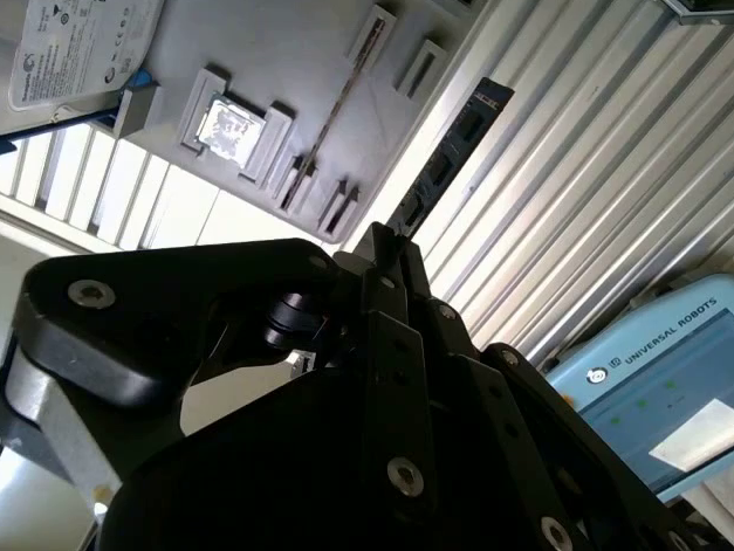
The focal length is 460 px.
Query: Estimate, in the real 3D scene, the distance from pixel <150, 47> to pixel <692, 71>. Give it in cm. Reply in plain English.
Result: 35.6 cm
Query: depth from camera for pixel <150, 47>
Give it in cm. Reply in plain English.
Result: Maybe 29.1 cm.
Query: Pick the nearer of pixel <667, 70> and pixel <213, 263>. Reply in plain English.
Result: That would be pixel <213, 263>.
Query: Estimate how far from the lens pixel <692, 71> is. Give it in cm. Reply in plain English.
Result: I'd estimate 30.6 cm.
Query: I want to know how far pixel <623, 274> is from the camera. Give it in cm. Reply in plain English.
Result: 38.0 cm.
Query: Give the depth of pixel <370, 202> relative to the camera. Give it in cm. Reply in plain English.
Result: About 34.9 cm from the camera.
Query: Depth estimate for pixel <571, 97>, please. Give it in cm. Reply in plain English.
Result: Close to 31.3 cm.
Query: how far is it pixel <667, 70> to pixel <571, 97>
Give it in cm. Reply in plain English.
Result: It comes to 6.3 cm.
